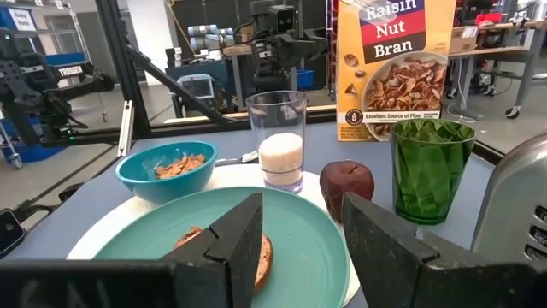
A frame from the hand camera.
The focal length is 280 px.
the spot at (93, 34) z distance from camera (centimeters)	432
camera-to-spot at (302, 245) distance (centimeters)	30
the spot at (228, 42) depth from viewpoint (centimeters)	301
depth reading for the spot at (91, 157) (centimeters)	321
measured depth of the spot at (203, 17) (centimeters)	448
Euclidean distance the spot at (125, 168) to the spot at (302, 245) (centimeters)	30
